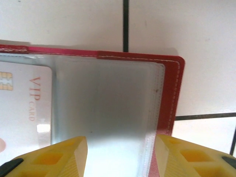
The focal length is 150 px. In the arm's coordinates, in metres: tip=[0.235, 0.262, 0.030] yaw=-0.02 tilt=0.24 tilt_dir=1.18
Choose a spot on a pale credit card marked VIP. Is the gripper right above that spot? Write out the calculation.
Pale credit card marked VIP: at (22, 110)
Where the gripper would land: (118, 130)
Offset right in the image ≈ -0.063 m
Offset up in the image ≈ 0.021 m
Image right, in the arm's axes = (cos(yaw), sin(yaw)) = (cos(-0.02), sin(-0.02)) = (1.000, -0.020)
Image up, in the arm's axes = (-sin(yaw), cos(yaw)) = (0.020, 1.000)
Move = offset right × image right + offset up × image up = -0.063 × (1.000, -0.020) + 0.021 × (0.020, 1.000) = (-0.063, 0.022) m
Goal = tip + move = (0.235, 0.262) + (-0.063, 0.022) = (0.172, 0.284) m
Distance to move = √((-0.063)² + 0.022²) = 0.067 m
Lined up (within 0.02 m)? 0.067 ≥ 0.02, so no
